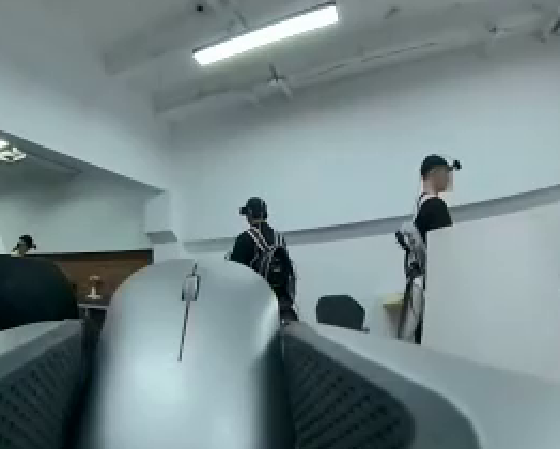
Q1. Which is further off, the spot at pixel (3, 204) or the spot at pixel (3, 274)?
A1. the spot at pixel (3, 204)

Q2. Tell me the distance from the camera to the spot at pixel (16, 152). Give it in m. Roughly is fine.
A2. about 3.6 metres

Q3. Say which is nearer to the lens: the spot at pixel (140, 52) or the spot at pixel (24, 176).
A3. the spot at pixel (140, 52)

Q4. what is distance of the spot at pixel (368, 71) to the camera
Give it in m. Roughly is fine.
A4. about 3.6 metres

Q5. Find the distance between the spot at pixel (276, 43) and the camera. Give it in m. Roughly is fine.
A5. about 3.3 metres

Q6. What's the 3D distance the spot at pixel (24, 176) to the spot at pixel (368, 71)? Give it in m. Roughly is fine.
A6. about 6.1 metres

